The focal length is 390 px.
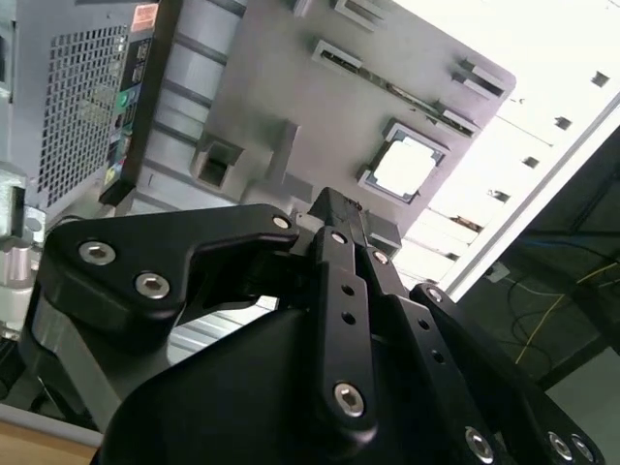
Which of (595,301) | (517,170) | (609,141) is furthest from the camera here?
(595,301)

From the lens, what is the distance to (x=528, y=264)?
1357mm

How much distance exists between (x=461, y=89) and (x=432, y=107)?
2.6 cm

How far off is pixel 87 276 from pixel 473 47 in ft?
1.06

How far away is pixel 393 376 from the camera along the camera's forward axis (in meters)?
0.09

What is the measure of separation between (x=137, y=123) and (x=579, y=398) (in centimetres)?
198.1

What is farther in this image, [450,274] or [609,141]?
[609,141]

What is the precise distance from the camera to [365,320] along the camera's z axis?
8.8 centimetres

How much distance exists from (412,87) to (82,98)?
23.9 cm

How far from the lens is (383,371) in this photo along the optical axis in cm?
8.5

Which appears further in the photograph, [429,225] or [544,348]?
[544,348]

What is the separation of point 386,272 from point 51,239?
0.09 metres

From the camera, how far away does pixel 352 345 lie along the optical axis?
0.253 ft

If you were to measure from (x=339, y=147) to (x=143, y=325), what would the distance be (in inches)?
11.62

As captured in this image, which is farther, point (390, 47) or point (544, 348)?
point (544, 348)

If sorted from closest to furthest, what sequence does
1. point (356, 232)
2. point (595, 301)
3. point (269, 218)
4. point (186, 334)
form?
point (269, 218), point (356, 232), point (186, 334), point (595, 301)

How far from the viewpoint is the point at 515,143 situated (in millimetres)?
341

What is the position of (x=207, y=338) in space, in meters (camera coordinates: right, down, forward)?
(-0.129, 0.139, 0.489)

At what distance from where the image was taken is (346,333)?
8.0cm

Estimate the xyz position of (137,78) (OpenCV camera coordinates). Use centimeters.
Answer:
(-13.4, -11.8, 29.8)

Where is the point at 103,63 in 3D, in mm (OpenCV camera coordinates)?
(-129, -104, 238)

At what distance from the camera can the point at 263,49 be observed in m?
0.30

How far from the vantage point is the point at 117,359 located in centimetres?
6.9
